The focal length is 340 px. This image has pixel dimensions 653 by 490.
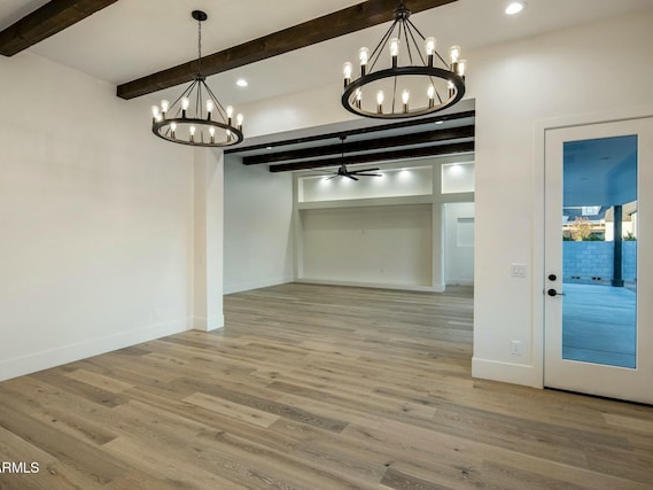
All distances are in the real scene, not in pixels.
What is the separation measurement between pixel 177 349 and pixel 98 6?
3.76 m

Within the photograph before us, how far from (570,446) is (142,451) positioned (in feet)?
9.72

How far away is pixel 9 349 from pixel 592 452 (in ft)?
17.2

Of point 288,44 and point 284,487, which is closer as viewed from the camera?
point 284,487

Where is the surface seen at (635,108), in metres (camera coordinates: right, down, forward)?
(2.69, -1.19, 3.01)

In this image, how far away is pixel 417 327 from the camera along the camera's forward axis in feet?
18.4

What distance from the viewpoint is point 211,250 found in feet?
17.9

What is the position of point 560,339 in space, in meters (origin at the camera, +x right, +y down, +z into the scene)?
(2.25, 0.90, 3.31)

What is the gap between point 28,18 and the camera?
3037 millimetres

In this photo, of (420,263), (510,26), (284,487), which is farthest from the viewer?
(420,263)

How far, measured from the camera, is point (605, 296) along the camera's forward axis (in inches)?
127

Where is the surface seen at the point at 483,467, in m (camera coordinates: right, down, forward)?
(1.00, 1.42, 2.19)

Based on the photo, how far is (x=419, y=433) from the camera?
101 inches

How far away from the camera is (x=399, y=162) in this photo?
31.3 ft

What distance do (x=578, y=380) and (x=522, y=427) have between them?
3.44ft

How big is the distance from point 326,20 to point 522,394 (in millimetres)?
3890

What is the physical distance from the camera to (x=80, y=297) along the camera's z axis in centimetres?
409

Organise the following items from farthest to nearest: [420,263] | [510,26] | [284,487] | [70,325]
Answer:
[420,263] > [70,325] > [510,26] > [284,487]

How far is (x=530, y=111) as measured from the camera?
3.38m

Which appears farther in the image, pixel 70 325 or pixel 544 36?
pixel 70 325

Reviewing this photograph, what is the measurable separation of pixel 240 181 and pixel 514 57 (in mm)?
7215

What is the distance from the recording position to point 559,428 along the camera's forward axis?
2.64m
